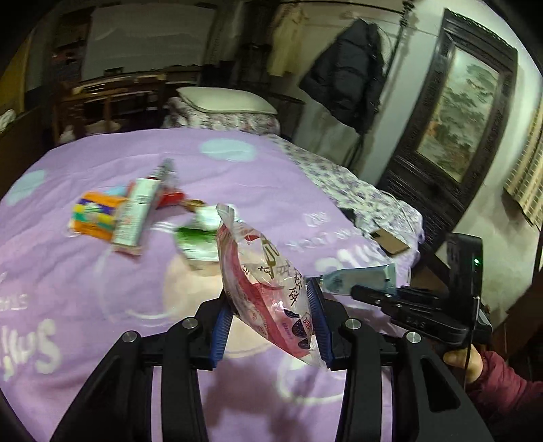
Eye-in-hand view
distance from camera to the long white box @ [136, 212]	227 mm
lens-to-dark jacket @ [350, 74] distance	714 mm
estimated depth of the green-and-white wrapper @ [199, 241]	257 mm
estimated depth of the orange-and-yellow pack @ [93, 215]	206 mm
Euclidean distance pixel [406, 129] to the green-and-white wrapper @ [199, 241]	1289 mm
